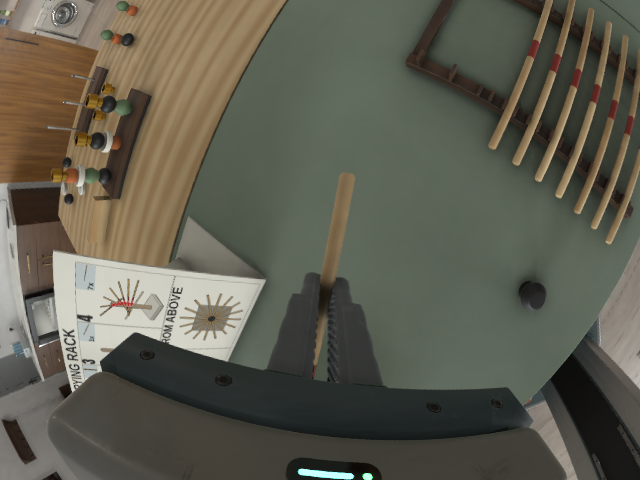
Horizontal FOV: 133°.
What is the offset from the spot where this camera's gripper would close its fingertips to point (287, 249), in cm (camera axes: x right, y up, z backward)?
(-5.0, 2.4, -19.0)

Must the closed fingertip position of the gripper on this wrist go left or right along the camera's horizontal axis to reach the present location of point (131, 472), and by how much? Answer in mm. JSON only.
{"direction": "left", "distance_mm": 38}

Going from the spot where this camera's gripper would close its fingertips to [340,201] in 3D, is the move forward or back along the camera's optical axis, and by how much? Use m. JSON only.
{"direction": "back", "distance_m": 0.032}

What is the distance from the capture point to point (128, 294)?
0.290 m

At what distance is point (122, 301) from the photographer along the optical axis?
289mm

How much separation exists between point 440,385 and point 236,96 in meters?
0.545

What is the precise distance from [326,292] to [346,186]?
72 millimetres

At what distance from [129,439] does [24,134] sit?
264.8cm

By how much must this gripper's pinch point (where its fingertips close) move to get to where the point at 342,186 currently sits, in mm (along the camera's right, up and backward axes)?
(11, 71, 33)

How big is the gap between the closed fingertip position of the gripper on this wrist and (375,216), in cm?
16.8

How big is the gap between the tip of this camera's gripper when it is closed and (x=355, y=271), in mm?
163

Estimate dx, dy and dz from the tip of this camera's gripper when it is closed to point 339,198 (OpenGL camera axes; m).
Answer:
(0.009, 0.064, 0.031)

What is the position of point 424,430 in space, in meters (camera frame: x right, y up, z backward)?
(0.026, -0.048, -0.055)

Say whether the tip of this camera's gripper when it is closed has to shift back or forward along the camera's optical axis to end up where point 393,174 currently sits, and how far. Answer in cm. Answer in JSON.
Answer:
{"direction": "forward", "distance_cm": 12.3}

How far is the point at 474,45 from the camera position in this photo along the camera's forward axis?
0.261m

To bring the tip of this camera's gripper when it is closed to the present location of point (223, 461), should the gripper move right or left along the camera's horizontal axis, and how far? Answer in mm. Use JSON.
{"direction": "left", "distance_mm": 22}

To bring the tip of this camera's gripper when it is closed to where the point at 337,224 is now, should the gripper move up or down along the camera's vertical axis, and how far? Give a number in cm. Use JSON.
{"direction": "up", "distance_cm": 4.7}

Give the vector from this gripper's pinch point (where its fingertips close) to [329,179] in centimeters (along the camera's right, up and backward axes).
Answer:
(0.9, 11.7, -15.4)

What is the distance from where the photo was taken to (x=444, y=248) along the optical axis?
0.316 meters

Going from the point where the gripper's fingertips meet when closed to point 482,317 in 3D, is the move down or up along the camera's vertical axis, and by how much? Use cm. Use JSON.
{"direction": "down", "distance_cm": 6.3}
